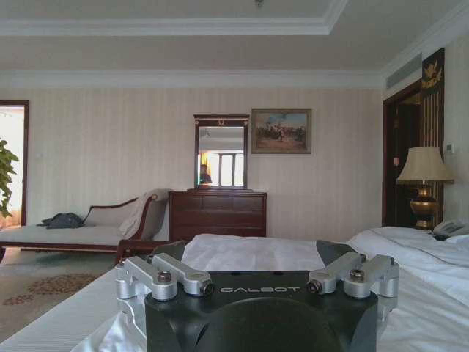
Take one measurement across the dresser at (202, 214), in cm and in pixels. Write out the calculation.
Physical span ≈ 115.6 cm
Opposite edges: (168, 214), (266, 214)
Span in pixels = 266 - 168 = 98 px
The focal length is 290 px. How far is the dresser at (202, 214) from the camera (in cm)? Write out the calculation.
Depth = focal length * physical span / span in pixels = 290 * 115.6 / 98 = 342.1 cm
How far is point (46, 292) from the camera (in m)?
2.49
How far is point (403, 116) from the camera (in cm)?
355.7
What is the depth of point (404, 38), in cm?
297.3
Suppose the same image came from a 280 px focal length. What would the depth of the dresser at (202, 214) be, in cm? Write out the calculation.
Depth = focal length * physical span / span in pixels = 280 * 115.6 / 98 = 330.3 cm
